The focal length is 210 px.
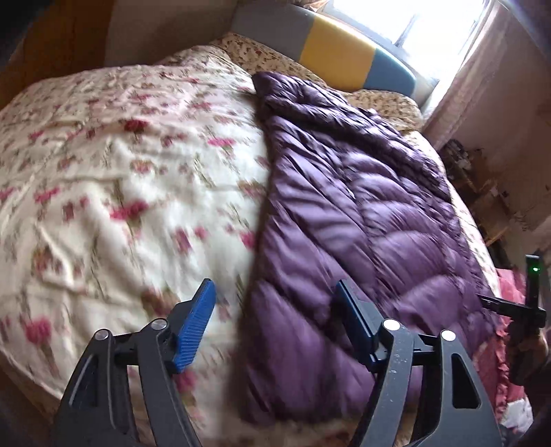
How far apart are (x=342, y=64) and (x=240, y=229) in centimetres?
113.1

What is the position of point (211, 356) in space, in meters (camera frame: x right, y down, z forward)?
(-0.036, 0.072, 0.101)

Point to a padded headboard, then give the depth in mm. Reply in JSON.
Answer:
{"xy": [330, 51], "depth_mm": 753}

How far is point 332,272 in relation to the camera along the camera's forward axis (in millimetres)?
136

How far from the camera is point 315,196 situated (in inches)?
6.98

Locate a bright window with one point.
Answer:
(406, 24)

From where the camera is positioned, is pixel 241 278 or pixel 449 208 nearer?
pixel 241 278

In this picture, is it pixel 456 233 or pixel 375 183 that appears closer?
pixel 375 183

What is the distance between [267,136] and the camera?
0.248 meters

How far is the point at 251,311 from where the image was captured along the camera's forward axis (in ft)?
0.388

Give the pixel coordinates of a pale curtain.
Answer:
(482, 69)

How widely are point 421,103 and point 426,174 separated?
140.2cm

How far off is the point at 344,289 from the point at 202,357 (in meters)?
0.087

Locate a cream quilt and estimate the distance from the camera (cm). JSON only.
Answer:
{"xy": [114, 179], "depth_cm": 14.0}

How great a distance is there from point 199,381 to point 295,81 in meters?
0.458

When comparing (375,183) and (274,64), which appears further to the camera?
(274,64)

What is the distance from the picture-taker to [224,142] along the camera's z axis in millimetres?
209

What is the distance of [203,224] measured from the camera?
0.480 ft

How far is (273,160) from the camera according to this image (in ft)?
0.720

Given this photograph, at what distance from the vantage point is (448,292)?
16.1cm

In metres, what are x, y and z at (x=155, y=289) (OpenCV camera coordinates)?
(-0.071, 0.036, 0.110)
